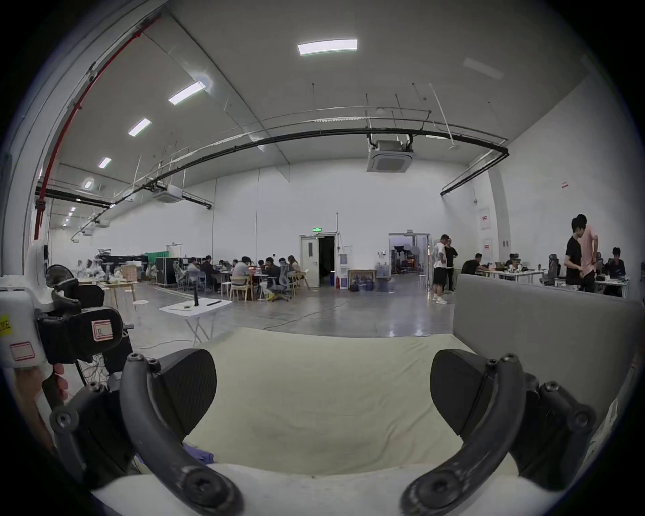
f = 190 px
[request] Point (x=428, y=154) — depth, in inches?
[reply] 241.5 in
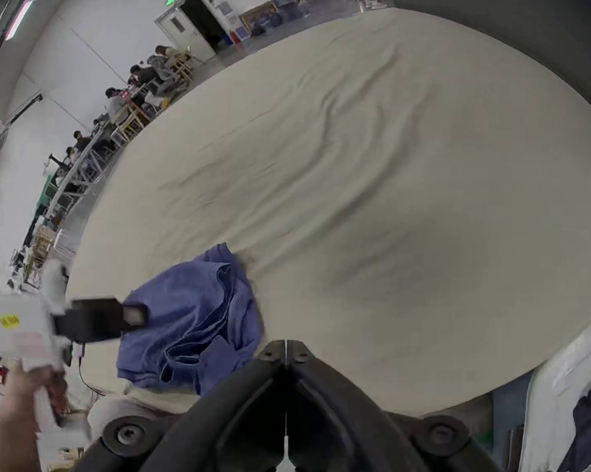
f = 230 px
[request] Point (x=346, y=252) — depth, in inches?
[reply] 9.9 in
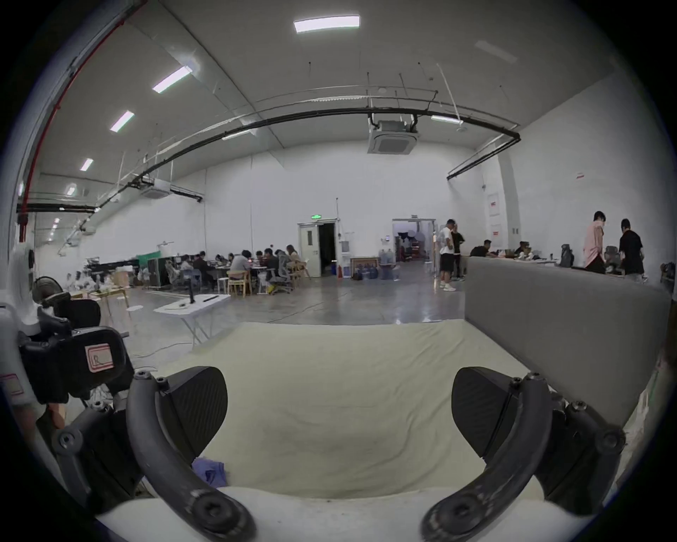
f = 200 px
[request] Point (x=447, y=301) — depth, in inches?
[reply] 142.4 in
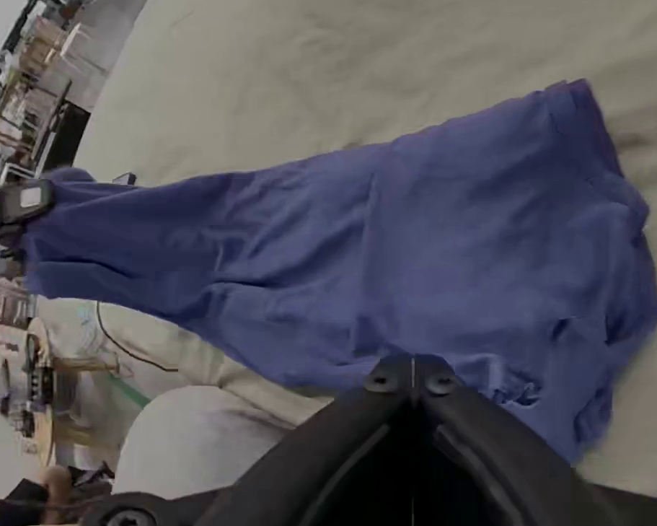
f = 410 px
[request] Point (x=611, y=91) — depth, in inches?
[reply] 7.8 in
